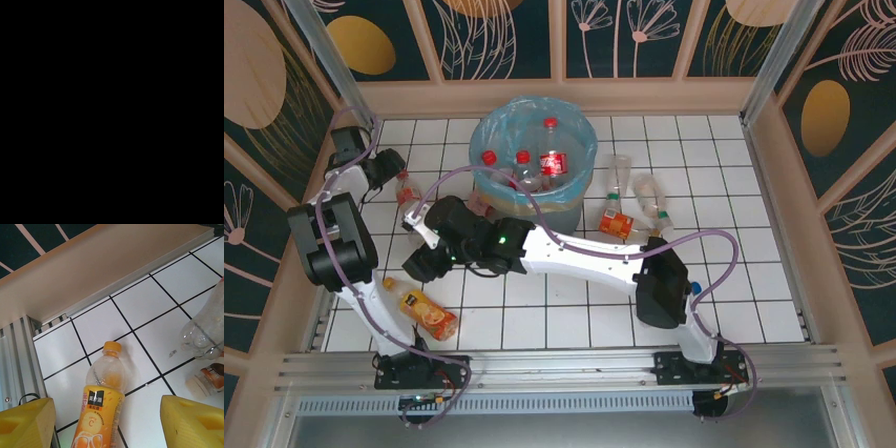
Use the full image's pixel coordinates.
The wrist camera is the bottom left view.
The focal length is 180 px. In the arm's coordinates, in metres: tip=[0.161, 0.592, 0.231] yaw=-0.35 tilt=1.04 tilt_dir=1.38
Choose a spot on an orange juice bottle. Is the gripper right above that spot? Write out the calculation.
Orange juice bottle: pixel (98, 411)
Spot straight below the gripper: (145, 435)
Offset right in the picture ~ -0.052 m
Offset up in the picture ~ 0.026 m
Picture right, in the arm's axes = (cos(yaw), sin(yaw)) = (cos(-0.35), sin(-0.35)) = (0.939, -0.343)
Picture up, in the arm's axes = (-sin(yaw), cos(yaw)) = (0.343, 0.939)
Move = offset right * picture right + offset up * picture up = -0.052 * (0.939, -0.343) + 0.026 * (0.343, 0.939) = (-0.040, 0.042) m
Target = tip + move = (0.161, 0.592) + (-0.040, 0.042) = (0.121, 0.634) m
Distance to move = sqrt((-0.040)**2 + 0.042**2) = 0.058 m
Lined up (within 0.02 m)? 0.058 >= 0.02, so no
